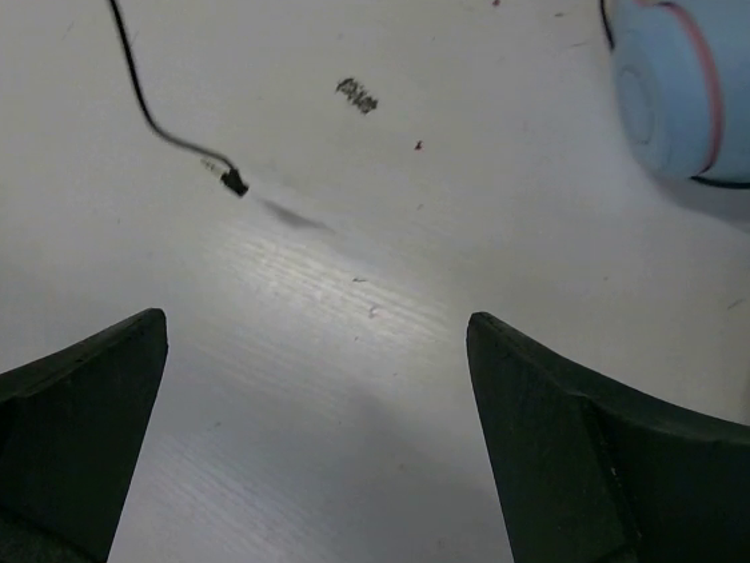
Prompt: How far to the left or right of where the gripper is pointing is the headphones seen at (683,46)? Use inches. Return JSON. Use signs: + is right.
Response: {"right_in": 4.9}

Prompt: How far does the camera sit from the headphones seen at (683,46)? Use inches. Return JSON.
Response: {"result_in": 7.0}

